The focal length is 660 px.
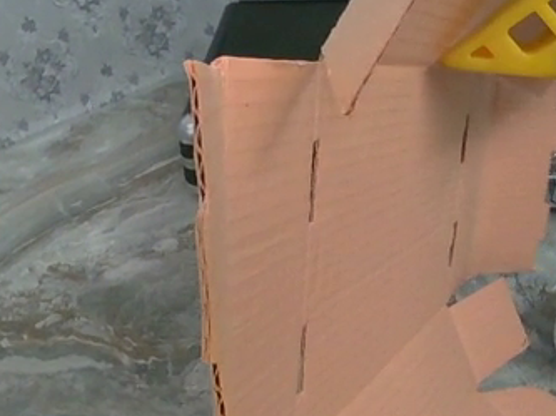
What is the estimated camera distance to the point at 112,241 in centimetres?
44.6

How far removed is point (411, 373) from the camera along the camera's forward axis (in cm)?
23.5

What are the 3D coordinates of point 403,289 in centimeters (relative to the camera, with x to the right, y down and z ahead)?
(4.0, 2.6, 21.5)

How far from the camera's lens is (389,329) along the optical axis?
21.1 cm

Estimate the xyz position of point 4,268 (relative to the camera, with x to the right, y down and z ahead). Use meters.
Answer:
(-0.187, 0.041, 0.430)

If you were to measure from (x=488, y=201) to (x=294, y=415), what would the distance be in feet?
0.527

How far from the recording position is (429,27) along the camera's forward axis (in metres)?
0.177

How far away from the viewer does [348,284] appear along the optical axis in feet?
0.561

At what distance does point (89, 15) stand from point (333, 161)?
0.485 meters

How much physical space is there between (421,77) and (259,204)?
0.093 meters

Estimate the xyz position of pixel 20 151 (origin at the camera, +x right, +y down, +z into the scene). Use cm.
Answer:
(-21.7, -4.8, 53.8)

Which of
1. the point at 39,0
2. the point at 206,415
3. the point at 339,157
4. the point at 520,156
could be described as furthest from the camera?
the point at 39,0

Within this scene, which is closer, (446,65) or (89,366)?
(446,65)

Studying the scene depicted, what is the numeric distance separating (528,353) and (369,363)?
0.645 ft

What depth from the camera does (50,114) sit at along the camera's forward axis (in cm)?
58.5

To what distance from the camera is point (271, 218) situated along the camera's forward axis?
0.409 feet

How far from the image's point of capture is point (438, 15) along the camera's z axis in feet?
0.579

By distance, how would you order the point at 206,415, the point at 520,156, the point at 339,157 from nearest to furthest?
the point at 339,157
the point at 520,156
the point at 206,415

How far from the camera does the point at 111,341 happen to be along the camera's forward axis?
377mm

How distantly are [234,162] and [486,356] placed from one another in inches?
9.08

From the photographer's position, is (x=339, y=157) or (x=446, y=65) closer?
(x=339, y=157)

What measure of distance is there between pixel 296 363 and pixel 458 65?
10.7 centimetres

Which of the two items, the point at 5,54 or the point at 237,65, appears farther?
the point at 5,54
